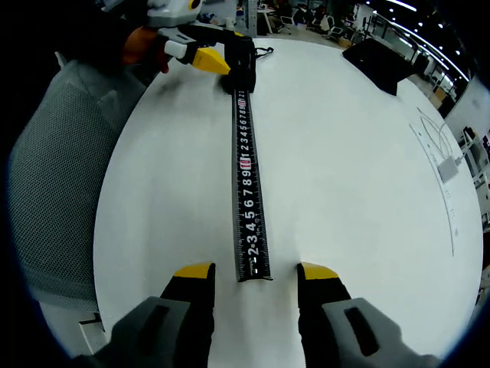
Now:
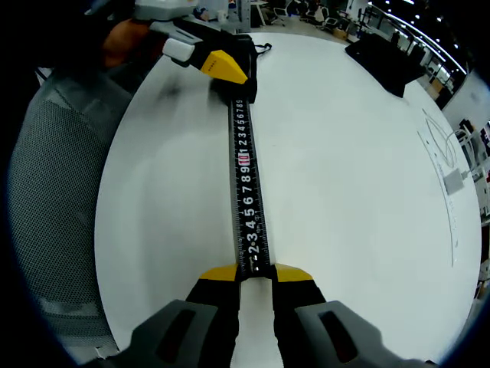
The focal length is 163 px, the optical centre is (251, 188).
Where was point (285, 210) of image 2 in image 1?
[277, 176]
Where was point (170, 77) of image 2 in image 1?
[181, 73]
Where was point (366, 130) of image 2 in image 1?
[356, 120]
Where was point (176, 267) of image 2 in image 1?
[171, 225]
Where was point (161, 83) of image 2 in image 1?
[173, 78]
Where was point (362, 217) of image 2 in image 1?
[352, 190]
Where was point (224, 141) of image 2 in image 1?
[226, 122]
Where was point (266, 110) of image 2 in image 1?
[264, 99]
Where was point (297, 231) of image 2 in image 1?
[287, 195]
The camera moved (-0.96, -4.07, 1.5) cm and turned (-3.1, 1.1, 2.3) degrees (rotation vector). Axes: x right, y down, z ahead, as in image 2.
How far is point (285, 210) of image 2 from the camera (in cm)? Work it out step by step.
Match in image 1: (277, 176)
Lens distortion: small
With the camera's turn undone = (277, 176) rotated by (3.1, -1.1, -2.3) degrees = (273, 166)
Shift in y = 166 - 210 = -44 px
Pixels from centre = 166 - 188 = -22 px
Depth = (focal length × move down - pixels from centre × move ahead) / shift = (163 × (-4.07) - (-22) × 1.5) / (-44) = (-663.41 - (-33)) / (-44) = -630.41 / (-44) = 14.3 cm
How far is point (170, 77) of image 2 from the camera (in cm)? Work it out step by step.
Match in image 1: (181, 73)
Lens distortion: too large to triangulate
Estimated depth ≈ 23.8 cm
